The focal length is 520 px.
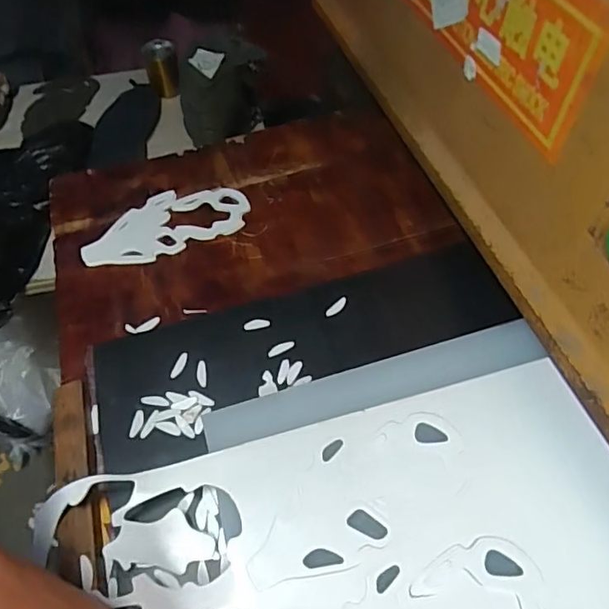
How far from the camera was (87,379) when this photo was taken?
60.3 cm

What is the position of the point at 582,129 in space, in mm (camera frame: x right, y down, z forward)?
(222, -140, 410)

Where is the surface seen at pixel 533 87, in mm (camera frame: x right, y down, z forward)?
(197, -187, 442)

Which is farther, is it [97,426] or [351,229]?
[351,229]

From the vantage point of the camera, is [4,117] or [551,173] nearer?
[551,173]

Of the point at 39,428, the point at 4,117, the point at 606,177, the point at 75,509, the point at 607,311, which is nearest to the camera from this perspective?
the point at 606,177

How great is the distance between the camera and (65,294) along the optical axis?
2.214ft

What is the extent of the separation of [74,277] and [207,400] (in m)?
0.268

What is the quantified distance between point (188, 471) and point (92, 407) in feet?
0.493

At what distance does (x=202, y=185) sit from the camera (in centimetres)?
75.8

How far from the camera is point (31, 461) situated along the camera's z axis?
1425 millimetres

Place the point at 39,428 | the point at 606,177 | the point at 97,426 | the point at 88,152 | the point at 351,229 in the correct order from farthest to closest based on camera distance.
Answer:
the point at 39,428, the point at 88,152, the point at 351,229, the point at 97,426, the point at 606,177

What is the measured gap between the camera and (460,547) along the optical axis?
453 mm

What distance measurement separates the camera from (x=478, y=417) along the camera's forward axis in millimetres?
525

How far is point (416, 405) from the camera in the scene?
1.723 feet

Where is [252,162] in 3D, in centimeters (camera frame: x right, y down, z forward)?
(-7.9, -21.5, 78.3)

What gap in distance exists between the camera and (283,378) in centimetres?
58.5

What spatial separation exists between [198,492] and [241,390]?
0.373 feet

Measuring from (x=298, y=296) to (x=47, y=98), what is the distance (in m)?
0.900

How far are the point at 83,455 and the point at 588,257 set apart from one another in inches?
20.28

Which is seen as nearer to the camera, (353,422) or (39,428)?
(353,422)

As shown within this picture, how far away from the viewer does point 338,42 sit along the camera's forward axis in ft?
2.723

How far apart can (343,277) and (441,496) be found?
28.4 centimetres
